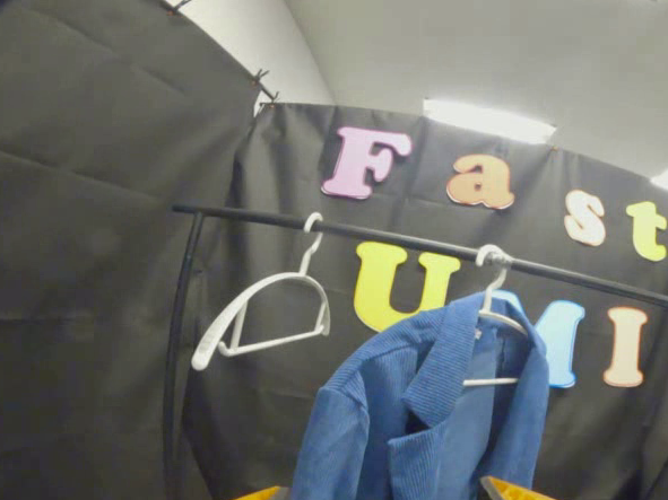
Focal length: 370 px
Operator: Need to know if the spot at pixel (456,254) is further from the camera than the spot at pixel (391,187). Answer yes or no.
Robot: no
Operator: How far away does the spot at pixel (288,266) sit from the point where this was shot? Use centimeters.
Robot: Maybe 115.8 cm.
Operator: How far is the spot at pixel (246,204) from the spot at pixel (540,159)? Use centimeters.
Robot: 110.8 cm or so.
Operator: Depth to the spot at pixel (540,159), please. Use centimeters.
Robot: 120.3 cm.
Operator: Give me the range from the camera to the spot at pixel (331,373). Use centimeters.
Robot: The camera is 100.4 cm from the spot at pixel (331,373).
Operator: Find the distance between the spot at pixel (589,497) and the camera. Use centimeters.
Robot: 73.7 cm, roughly.
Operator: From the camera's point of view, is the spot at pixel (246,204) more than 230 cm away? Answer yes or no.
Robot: no
